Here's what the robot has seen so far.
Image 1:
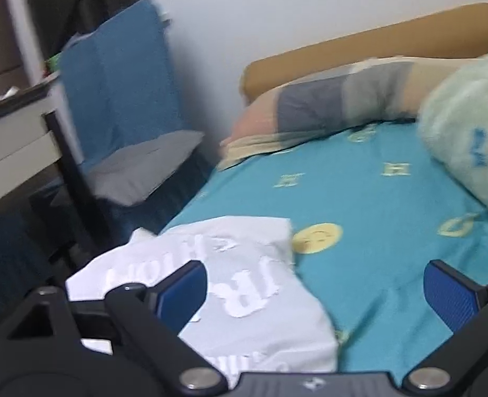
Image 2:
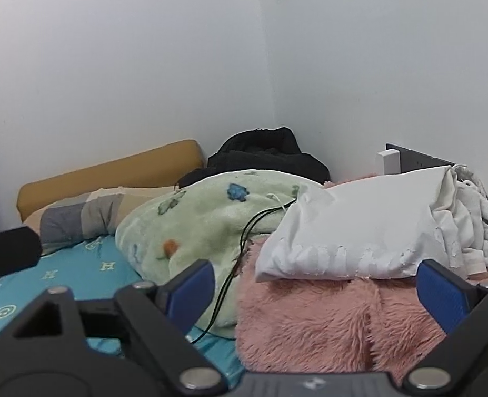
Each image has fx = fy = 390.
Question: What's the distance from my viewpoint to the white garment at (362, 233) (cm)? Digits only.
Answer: 41.0

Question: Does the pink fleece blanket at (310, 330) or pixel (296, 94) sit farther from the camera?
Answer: pixel (296, 94)

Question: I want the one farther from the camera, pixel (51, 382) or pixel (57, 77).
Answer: pixel (57, 77)

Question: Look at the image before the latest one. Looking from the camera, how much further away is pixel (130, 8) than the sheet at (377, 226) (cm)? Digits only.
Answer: 71.2

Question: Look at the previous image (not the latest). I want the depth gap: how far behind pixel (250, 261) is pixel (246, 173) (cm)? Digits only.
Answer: 39.5

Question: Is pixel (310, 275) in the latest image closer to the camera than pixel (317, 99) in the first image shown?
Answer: yep

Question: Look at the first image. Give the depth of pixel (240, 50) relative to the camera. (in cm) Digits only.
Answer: 128.7

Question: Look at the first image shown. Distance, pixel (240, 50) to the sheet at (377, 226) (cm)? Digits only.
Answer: 99.3

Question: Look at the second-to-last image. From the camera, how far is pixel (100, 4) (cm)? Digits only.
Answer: 155.9

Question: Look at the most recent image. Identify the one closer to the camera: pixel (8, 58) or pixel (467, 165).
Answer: pixel (467, 165)

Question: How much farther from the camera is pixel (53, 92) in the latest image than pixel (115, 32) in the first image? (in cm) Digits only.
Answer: 23.4

